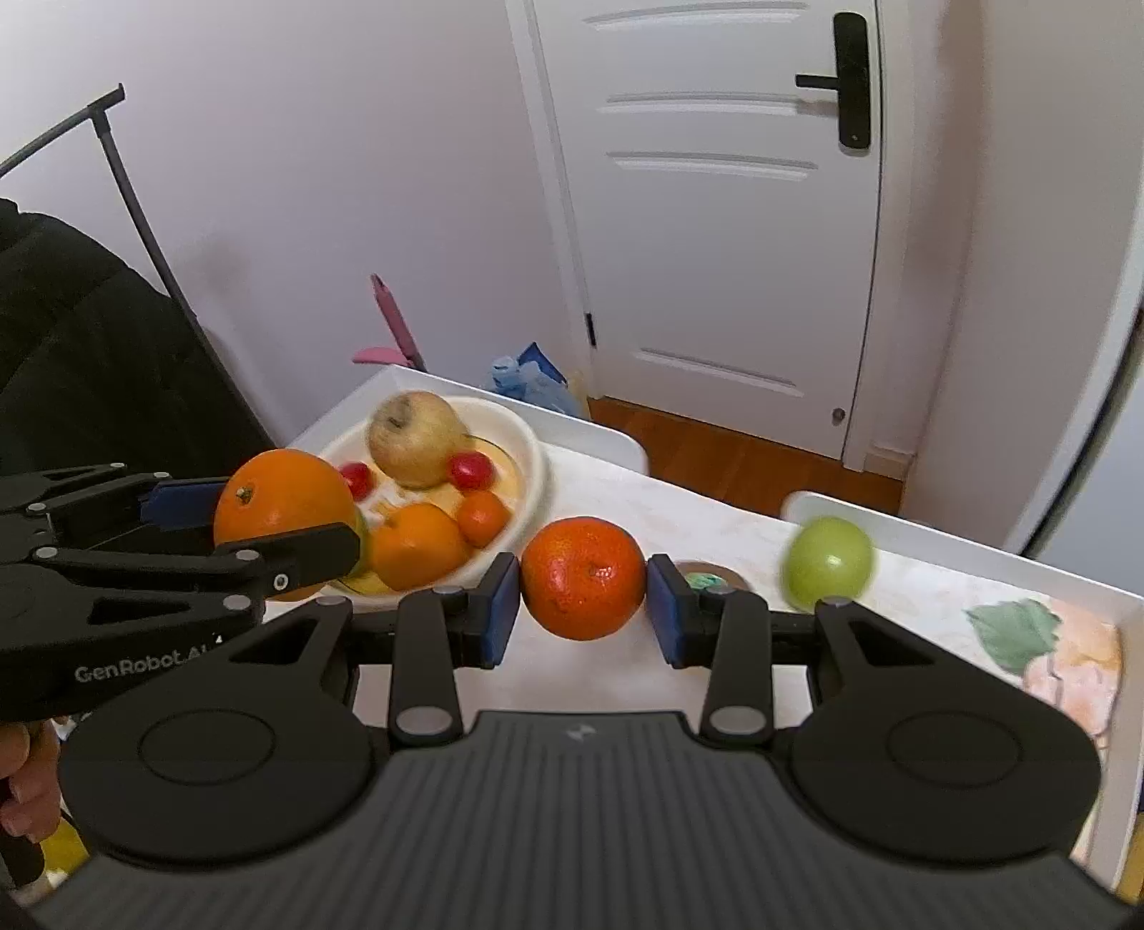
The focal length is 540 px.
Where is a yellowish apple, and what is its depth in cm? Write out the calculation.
Position in the image: (415, 438)
Edges: (386, 476), (451, 404)
Size in pixels = sqrt((451 - 386)**2 + (476 - 404)**2) = 97 px
Physical size ~ 7.2 cm
Depth = focal length * physical size / size in pixels = 540 * 7.2 / 97 = 40.1 cm
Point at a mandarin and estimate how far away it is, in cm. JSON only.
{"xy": [583, 576], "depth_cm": 13.3}
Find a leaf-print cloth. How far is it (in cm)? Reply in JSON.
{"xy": [1016, 634], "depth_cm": 22.5}
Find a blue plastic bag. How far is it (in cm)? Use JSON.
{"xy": [526, 380], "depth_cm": 107.0}
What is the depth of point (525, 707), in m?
0.269
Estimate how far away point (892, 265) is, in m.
0.923
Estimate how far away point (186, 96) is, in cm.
52.0
